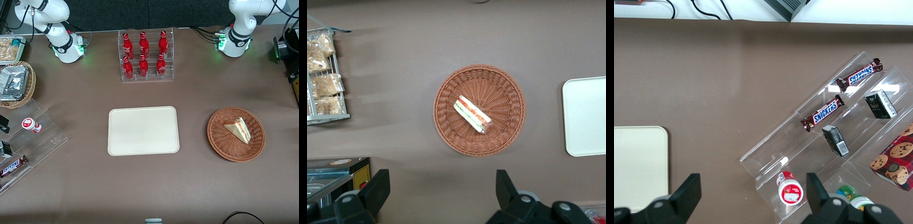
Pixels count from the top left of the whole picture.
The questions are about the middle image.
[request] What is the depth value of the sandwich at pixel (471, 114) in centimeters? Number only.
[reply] 56.1
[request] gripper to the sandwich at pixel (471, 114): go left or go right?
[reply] right
